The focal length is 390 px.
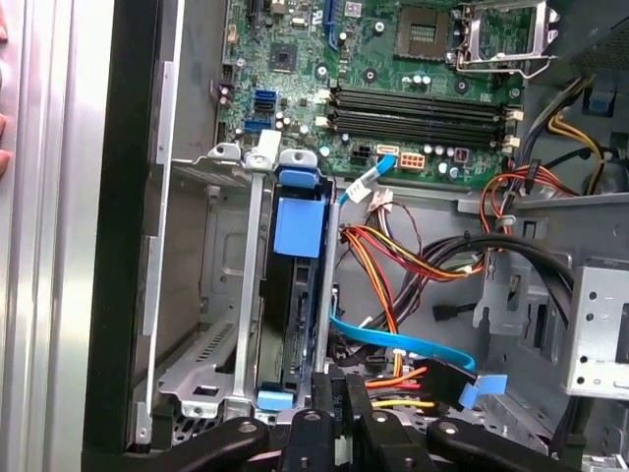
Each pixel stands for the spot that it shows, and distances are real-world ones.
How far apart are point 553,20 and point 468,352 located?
0.905 feet

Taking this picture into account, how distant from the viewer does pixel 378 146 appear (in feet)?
1.031

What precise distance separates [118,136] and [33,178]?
0.239 meters

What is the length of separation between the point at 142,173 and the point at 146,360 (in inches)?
3.32

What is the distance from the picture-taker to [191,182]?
0.904 ft

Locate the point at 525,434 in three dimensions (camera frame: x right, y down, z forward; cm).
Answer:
(11.7, 10.7, 21.3)

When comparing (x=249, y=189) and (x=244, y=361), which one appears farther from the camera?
(x=249, y=189)

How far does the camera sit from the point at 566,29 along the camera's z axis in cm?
28.0

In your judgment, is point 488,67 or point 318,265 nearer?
point 318,265

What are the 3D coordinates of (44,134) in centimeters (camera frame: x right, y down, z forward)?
(-23.6, -9.3, 33.6)

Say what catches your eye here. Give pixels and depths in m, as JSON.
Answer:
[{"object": "motherboard", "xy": [393, 59], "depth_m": 0.317}, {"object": "disk", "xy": [297, 231], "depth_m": 0.183}]

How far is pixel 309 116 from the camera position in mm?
318

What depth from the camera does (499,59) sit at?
0.302m

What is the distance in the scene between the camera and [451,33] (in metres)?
0.315

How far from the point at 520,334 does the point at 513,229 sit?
0.264 feet

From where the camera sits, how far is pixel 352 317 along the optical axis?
13.48 inches

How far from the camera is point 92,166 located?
33.8 cm

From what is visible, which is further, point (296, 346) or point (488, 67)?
point (488, 67)
